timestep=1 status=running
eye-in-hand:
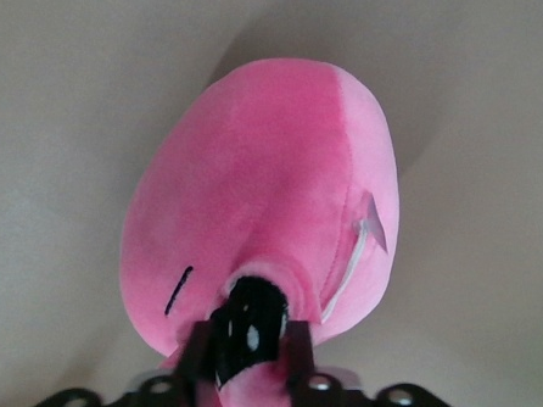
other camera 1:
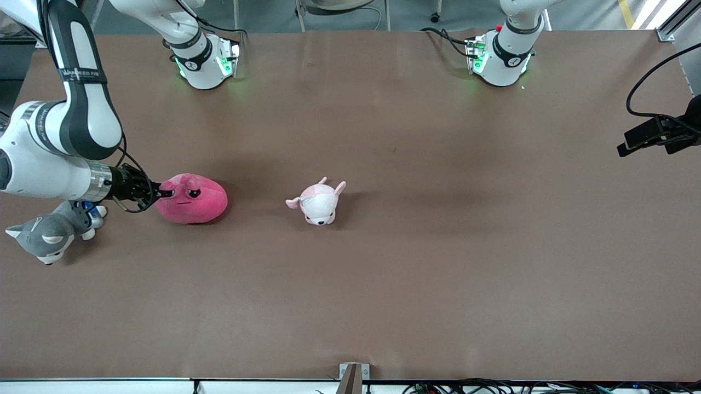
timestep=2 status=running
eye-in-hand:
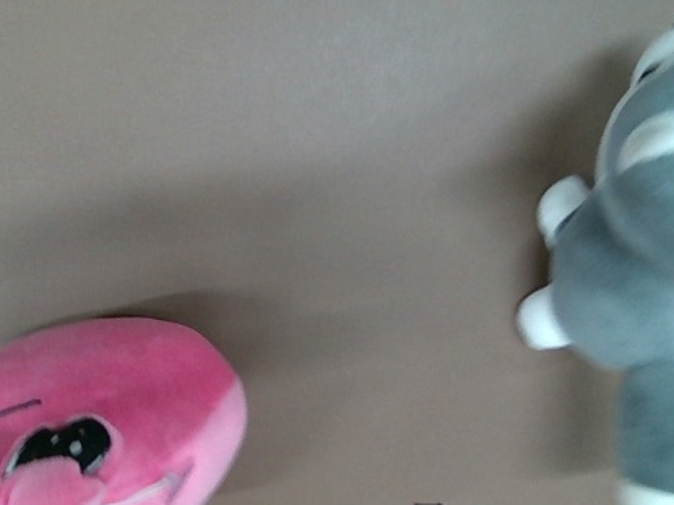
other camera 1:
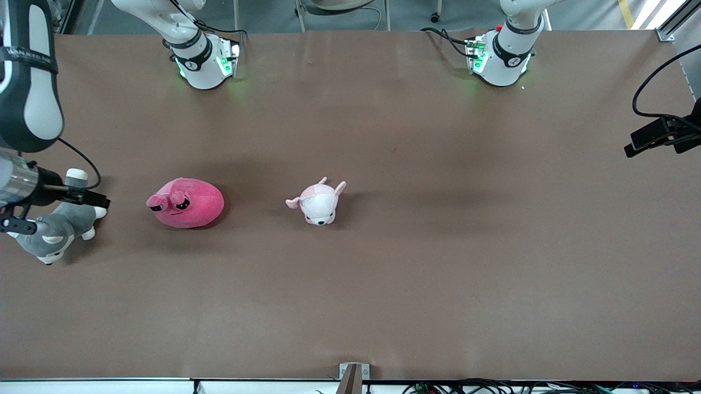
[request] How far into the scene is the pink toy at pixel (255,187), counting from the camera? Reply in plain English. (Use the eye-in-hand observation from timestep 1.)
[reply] Maybe 17.8 centimeters.
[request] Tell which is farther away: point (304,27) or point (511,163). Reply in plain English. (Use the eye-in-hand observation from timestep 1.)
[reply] Probably point (511,163).
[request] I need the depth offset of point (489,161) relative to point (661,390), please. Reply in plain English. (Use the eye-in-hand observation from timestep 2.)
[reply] 6.1 centimeters more distance.
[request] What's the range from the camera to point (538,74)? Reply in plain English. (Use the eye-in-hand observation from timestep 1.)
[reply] Close to 31.4 centimeters.
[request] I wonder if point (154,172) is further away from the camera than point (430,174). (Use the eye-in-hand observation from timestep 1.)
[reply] Nope.
